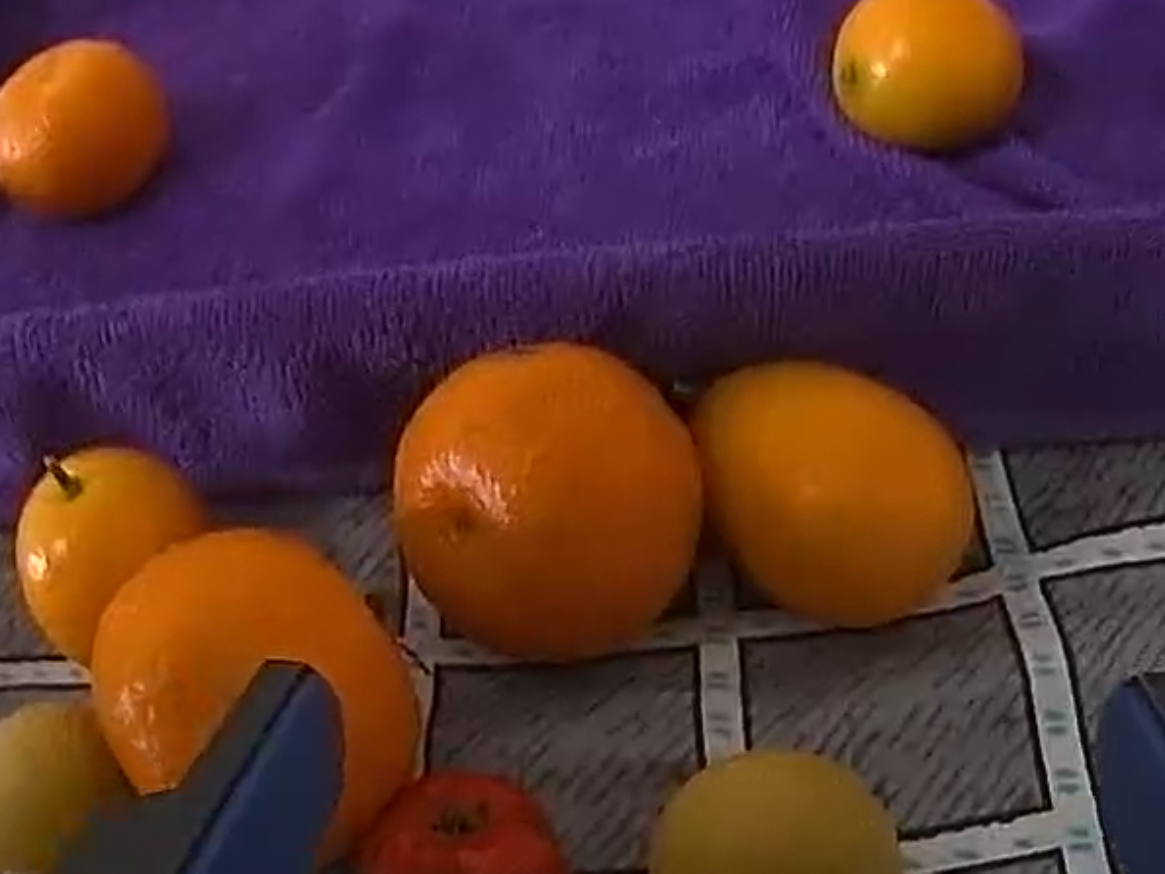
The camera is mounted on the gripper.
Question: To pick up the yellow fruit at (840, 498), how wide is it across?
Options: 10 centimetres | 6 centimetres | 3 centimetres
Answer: 3 centimetres

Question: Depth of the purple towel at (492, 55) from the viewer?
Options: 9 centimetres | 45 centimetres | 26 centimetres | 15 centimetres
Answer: 26 centimetres

